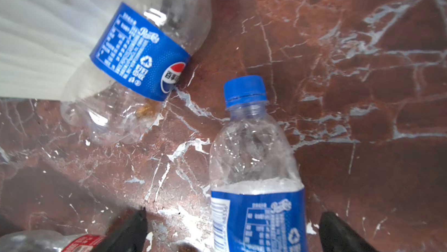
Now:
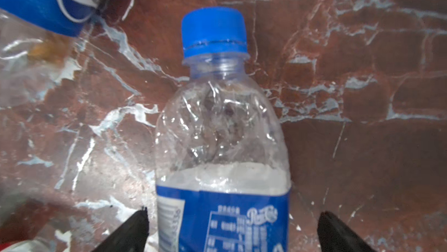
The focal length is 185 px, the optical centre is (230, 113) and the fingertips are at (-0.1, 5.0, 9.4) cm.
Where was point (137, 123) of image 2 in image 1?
[196, 151]
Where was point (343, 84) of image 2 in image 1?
[348, 113]
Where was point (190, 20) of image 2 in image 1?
[229, 85]
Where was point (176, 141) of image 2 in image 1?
[223, 161]
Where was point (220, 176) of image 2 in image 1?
[253, 183]
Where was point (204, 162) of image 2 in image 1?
[242, 175]
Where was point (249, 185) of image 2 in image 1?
[271, 187]
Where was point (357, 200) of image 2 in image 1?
[380, 213]
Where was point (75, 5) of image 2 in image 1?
[166, 85]
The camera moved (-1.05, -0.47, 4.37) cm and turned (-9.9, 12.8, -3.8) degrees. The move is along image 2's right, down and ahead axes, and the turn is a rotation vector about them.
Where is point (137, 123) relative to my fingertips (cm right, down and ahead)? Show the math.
In image 1: (196, 151)
Lens distortion: small
Without the rotation = (196, 151) rotated by (9.9, -12.8, 3.8) degrees = (150, 116)
Shift in x = 150 − 137 = 13 px
Pixels from centre = 150 − 230 = -80 px
Depth = (focal length × move right − pixels from centre × move ahead) / shift = (185 × (-1.05) − (-80) × 4.37) / 13 = (-194.25 − (-349.6)) / 13 = 155.35 / 13 = 11.9 cm
Right of the camera ≈ -6.0 cm
Down from the camera ≈ 0.5 cm
From the fingertips = (right, down, depth) − fingertips = (-6.0, 0.5, 11.9) − (-0.1, 5.0, 9.4) = (-5.9, -4.5, 2.5) cm
Is that point where the fingertips would close? no
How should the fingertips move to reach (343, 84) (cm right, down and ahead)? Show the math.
In image 1: (348, 113)
Lens distortion: small
Without the rotation = (348, 113) rotated by (9.9, -12.8, 3.8) degrees = (298, 88)
Shift in x = 298 − 343 = -45 px
Pixels from centre = 298 − 230 = 68 px
Depth = (focal length × move right − pixels from centre × move ahead) / shift = (185 × (-1.05) − 68 × 4.37) / (-45) = (-194.25 − 297.16) / (-45) = -491.41 / (-45) = 10.9 cm
Right of the camera = (x − centre x) × depth / focal length = (343 − 230) × 10.9 / 185 = 6.7 cm
Down from the camera = (y − centre y) × depth / focal length = (84 − 113) × 10.9 / 185 = -1.7 cm
From the fingertips = (right, down, depth) − fingertips = (6.7, -1.7, 10.9) − (-0.1, 5.0, 9.4) = (6.8, -6.7, 1.5) cm
Is that point where the fingertips would close? no
